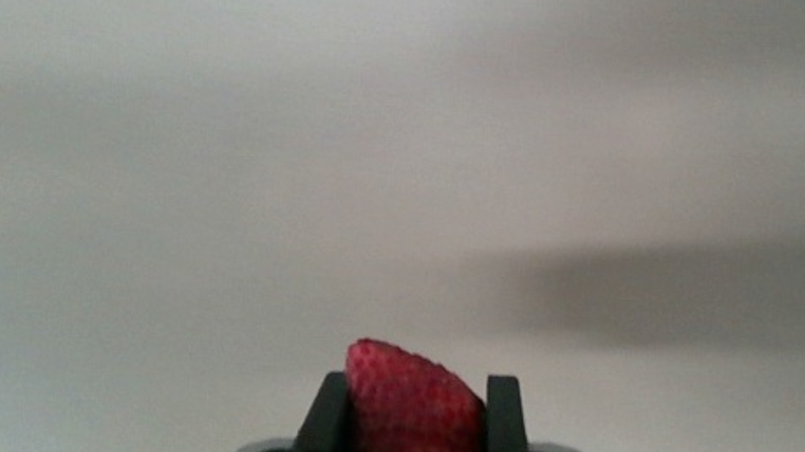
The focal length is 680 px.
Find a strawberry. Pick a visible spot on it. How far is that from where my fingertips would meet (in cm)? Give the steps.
Where the fingertips would meet: pixel (425, 414), depth ≈ 16.4 cm
Strawberry: pixel (417, 414), depth ≈ 13.8 cm
Ahead = object depth - fingertip depth = 13.8 - 16.4 = -2.6 cm
Right of the fingertips ≈ 0.0 cm
Down from the fingertips ≈ -0.9 cm
Total distance = sqrt(ahead^2 + right^2 + down^2) = sqrt((-2.6)^2 + 0.0^2 + (-0.9)^2) = 2.8 cm
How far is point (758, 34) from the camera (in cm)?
18.7
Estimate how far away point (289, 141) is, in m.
0.231
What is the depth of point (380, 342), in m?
0.152
